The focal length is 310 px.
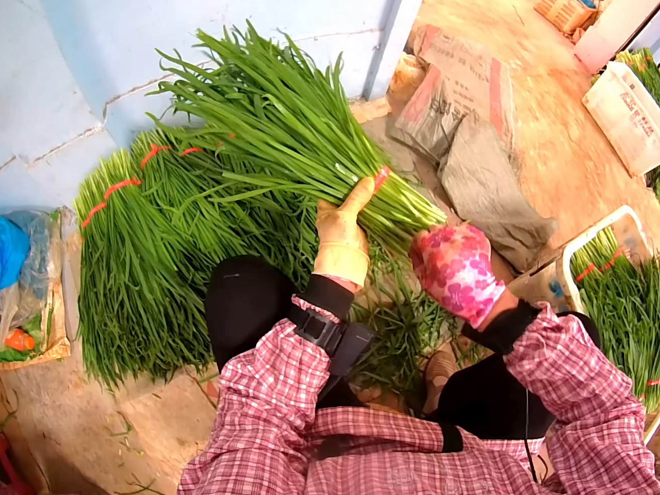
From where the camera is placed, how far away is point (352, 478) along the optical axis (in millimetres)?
246

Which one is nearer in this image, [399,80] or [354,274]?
[354,274]

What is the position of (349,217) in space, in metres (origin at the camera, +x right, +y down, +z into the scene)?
(0.024, -0.037, 0.380)

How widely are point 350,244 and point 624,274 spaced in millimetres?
774

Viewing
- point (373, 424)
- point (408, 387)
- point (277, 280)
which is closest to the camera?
point (373, 424)

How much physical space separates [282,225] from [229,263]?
0.977 feet

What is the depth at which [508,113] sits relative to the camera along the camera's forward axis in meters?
1.088

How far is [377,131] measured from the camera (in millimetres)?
964

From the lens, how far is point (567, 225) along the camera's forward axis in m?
0.970

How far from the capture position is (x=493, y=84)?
113.3 centimetres

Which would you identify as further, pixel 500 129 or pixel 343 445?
pixel 500 129

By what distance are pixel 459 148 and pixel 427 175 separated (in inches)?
5.34

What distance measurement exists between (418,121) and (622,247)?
79.4cm

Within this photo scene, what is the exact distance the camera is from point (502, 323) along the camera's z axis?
29.7 centimetres

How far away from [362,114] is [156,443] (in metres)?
1.167

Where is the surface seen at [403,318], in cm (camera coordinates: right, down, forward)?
(18.0, 18.2, 76.2)

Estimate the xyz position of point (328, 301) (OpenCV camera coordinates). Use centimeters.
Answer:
(-0.3, 6.5, 37.9)

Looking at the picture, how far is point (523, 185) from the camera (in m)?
0.977

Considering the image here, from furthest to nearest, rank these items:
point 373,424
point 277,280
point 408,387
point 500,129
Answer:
point 500,129 → point 408,387 → point 277,280 → point 373,424

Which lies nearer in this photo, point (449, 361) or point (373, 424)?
point (373, 424)

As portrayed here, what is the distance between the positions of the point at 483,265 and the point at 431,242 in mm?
66

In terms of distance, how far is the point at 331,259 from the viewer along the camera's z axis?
0.371 m

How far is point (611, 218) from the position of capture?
0.579 metres
